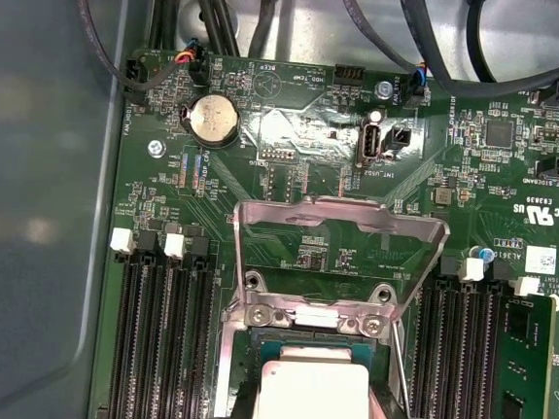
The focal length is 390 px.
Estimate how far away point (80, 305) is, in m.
0.150
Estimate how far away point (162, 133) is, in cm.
16.4
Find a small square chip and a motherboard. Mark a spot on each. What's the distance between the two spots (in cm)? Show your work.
Small square chip: pixel (498, 130), depth ≈ 16.6 cm
Motherboard: pixel (502, 326), depth ≈ 15.6 cm
Difference in the image plane ≈ 8.2 cm
Depth difference = 16.6 - 15.6 = 1.0 cm
Distance = sqrt(difference in the image plane^2 + depth difference^2) = sqrt(8.2^2 + 1.0^2) = 8.3 cm
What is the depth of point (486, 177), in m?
0.165
